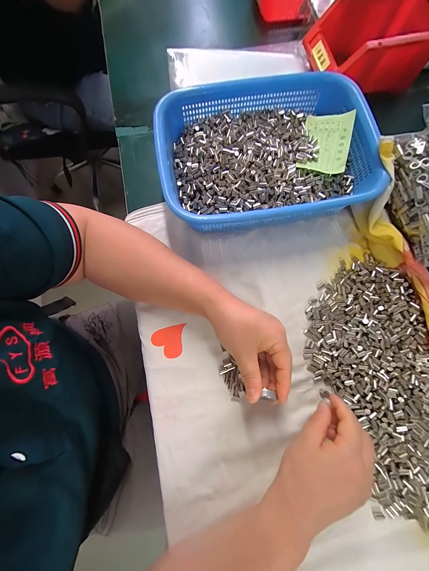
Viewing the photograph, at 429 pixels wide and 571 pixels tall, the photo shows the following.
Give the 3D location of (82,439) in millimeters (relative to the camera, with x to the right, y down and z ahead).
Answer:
(-148, 172, 239)

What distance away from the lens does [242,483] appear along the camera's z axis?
0.25 metres

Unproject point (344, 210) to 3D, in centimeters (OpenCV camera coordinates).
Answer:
(19.9, -11.5, 32.8)

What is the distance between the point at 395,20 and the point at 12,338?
27.66 inches

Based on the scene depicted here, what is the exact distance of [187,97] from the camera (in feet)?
0.97

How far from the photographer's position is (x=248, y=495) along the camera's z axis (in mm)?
247

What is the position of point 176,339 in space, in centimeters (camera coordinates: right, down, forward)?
(-5.2, 7.3, 28.9)

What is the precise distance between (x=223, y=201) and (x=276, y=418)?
0.29 m

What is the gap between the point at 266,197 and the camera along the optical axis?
0.29 metres

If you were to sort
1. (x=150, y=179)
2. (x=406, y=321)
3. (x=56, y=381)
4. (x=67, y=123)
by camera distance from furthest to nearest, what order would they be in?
(x=67, y=123)
(x=150, y=179)
(x=406, y=321)
(x=56, y=381)

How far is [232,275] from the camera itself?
30.7cm

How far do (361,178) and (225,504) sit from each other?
446mm

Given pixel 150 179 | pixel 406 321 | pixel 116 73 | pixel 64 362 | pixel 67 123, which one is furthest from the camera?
pixel 67 123

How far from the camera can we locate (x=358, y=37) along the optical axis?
1.210 feet

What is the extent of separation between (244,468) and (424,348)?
0.869 feet

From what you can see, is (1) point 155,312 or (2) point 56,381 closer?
(2) point 56,381

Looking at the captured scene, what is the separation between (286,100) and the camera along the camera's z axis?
1.053ft

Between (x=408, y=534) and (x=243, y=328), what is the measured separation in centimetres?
30.1

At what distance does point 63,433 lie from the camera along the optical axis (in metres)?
0.21

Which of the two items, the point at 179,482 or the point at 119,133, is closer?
the point at 179,482

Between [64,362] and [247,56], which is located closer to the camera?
[64,362]

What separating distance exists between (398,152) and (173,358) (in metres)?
0.38

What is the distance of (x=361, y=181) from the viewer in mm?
298
